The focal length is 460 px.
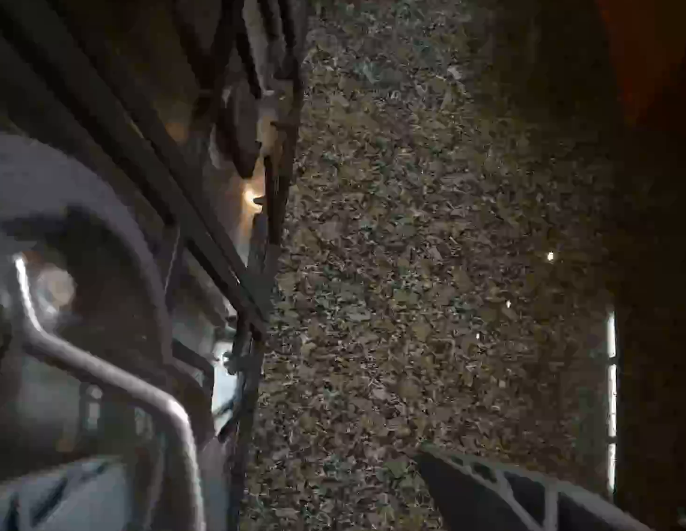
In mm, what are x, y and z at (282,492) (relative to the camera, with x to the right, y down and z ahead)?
(-62, 244, 463)

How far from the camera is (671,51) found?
509mm

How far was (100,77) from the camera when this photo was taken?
170mm

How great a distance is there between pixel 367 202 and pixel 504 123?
0.216 m

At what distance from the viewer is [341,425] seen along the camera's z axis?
0.489 metres

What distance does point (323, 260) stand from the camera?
22.38 inches

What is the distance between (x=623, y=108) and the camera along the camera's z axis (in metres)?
0.633

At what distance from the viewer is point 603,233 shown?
0.566 metres

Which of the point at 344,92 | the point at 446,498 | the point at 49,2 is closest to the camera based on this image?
the point at 446,498

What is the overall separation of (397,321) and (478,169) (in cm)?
22.8

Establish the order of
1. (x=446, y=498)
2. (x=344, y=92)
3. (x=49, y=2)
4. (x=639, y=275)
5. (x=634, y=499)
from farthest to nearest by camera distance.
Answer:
(x=344, y=92) → (x=639, y=275) → (x=634, y=499) → (x=49, y=2) → (x=446, y=498)

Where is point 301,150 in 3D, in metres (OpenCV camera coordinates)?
(-0.054, -0.157, 0.634)

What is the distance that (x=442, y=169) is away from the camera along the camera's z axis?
2.000 ft

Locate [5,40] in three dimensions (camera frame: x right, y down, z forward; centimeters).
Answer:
(-10.1, -7.2, 12.4)

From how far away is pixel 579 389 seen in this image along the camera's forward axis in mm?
495

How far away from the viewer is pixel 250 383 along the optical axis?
431 millimetres

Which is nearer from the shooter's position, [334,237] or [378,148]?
[334,237]

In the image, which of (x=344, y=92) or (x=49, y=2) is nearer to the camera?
(x=49, y=2)

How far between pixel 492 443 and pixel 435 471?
0.423 m

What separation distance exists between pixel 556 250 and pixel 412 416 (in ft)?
0.865

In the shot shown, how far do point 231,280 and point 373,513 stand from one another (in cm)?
29.4

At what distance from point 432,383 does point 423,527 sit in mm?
154

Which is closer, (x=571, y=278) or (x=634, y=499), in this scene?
(x=634, y=499)
